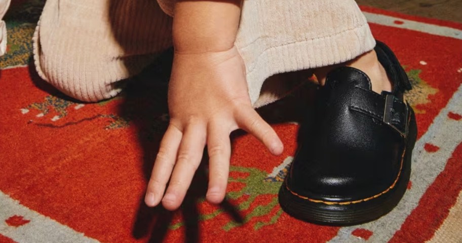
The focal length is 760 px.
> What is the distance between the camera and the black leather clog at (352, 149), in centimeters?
~45.6 centimeters.
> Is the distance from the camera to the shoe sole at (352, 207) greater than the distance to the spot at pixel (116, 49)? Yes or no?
No.
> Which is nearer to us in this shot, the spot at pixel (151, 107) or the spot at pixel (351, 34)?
The spot at pixel (351, 34).
